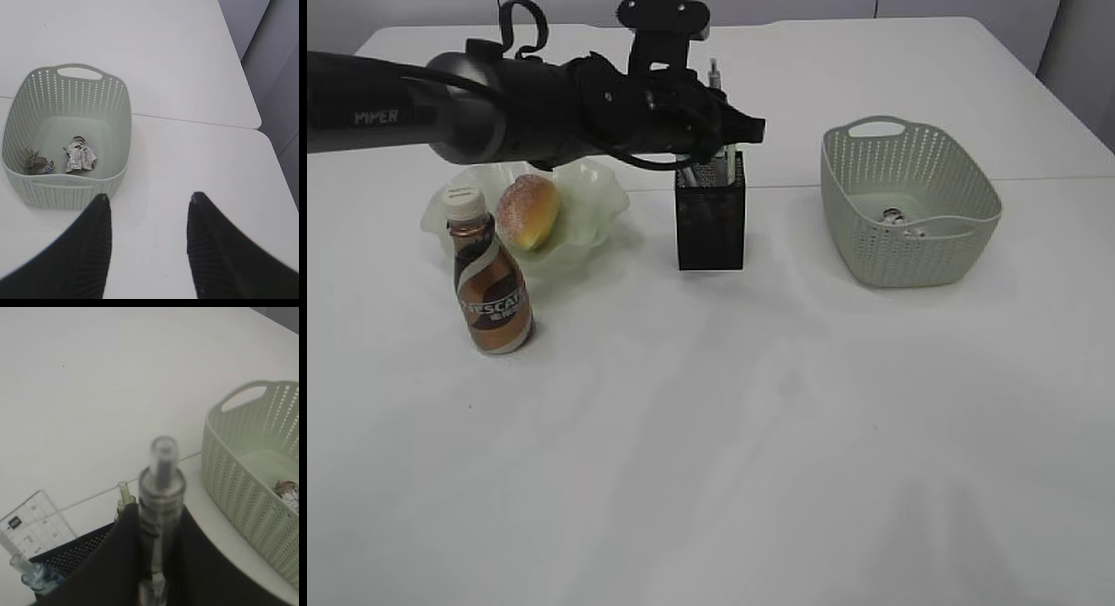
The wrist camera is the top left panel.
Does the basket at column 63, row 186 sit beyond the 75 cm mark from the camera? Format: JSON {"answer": false}
